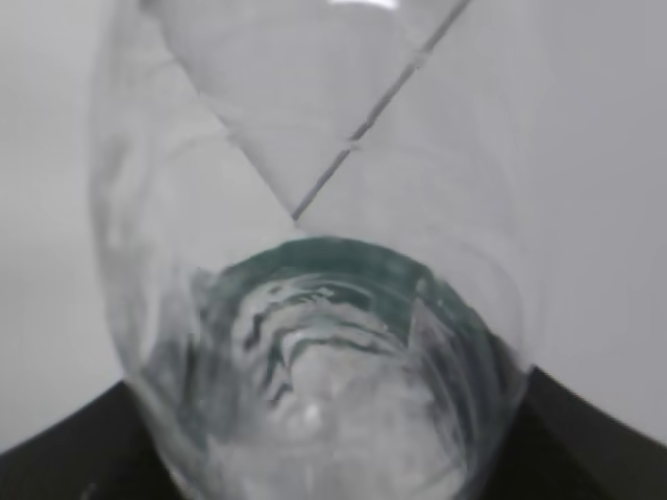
Prompt: delta depth the surface at (614, 291) vs the surface at (485, 477)? Give it in millimetres. Roughly is fine. Spell it out.
Response: Two hundred thirty-six millimetres

Prompt: delta depth the surface at (6, 359) vs the surface at (92, 411)? Give it in millimetres. Roughly is fine. Spell it out.
Response: One hundred fifty-nine millimetres

Prompt: i need the depth for the surface at (532, 411)
Give it in millimetres. Roughly is fine. Spell it out.
Response: Seventy-six millimetres

Prompt: Find the depth of the surface at (100, 469). Give it in millimetres. Roughly is fine. Spell it out.
Response: Sixty-three millimetres

